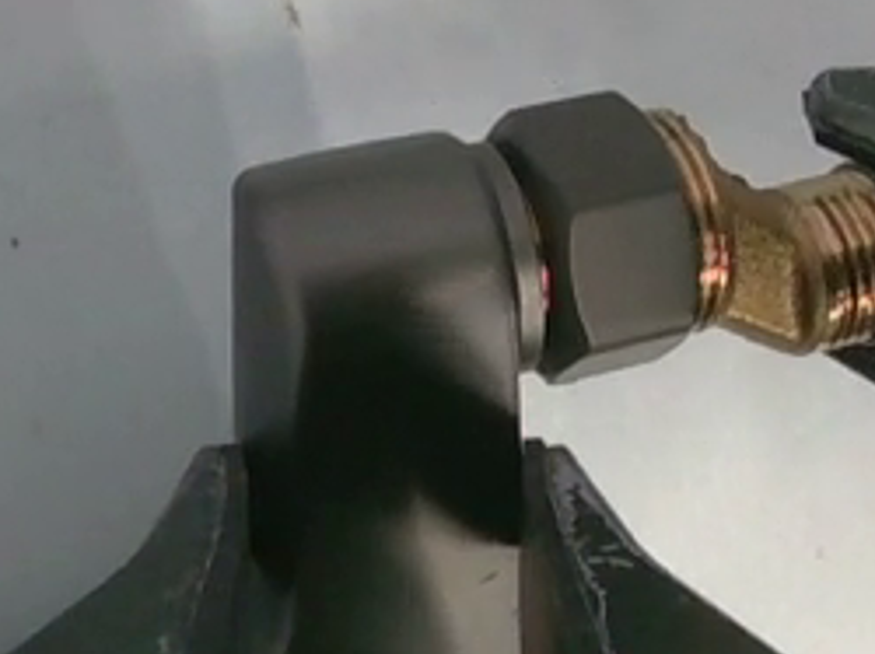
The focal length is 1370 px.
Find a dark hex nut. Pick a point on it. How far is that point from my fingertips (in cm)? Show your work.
Where the fingertips would meet: at (404, 447), depth ≈ 14.9 cm
Dark hex nut: at (593, 166), depth ≈ 14.1 cm
Ahead = object depth − fingertip depth = 14.1 − 14.9 = -0.8 cm
Right of the fingertips ≈ 1.9 cm
Down from the fingertips ≈ -3.0 cm
Total distance = √(ahead² + right² + down²) = √((-0.8)² + 1.9² + (-3.0)²) = 3.6 cm
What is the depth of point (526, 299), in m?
0.140
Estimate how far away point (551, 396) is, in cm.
21.7
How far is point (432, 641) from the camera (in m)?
0.138
